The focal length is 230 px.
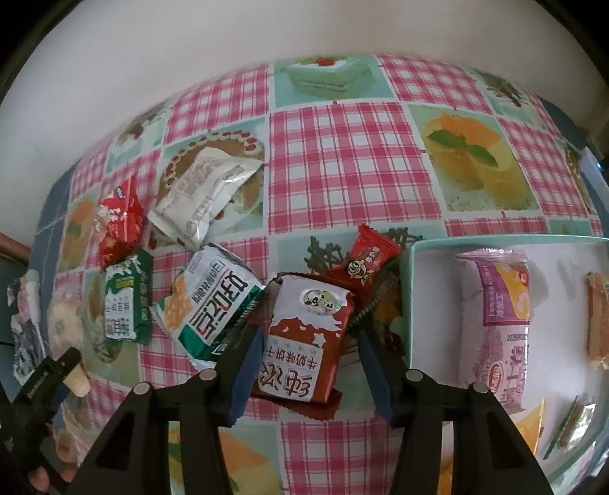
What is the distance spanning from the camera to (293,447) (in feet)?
0.39

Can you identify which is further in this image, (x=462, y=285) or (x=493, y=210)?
(x=493, y=210)

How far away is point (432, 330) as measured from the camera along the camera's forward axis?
0.12 meters

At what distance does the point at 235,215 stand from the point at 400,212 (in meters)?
0.12

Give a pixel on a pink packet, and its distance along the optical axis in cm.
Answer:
(499, 324), 8.6 cm

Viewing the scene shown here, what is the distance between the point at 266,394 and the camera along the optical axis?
0.356ft

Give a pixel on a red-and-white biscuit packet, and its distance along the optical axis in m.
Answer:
(305, 339), 0.113 m

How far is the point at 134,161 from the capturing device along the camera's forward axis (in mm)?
195

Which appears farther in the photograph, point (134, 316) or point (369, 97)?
point (369, 97)

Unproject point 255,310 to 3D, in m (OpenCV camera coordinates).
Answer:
(-0.033, 0.027, 0.143)

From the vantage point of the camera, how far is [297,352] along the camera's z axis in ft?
0.37

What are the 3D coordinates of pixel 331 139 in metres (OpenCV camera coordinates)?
(0.018, -0.102, 0.166)

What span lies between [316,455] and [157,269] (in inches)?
7.23

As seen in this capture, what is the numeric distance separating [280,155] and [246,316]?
0.12 m

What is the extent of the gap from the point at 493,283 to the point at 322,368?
9.9cm

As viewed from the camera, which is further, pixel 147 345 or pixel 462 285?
pixel 147 345

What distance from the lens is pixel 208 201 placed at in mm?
149

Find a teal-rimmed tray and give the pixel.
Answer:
[413,297]

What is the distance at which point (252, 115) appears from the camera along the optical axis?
7.13 inches

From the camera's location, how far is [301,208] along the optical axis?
6.17 inches
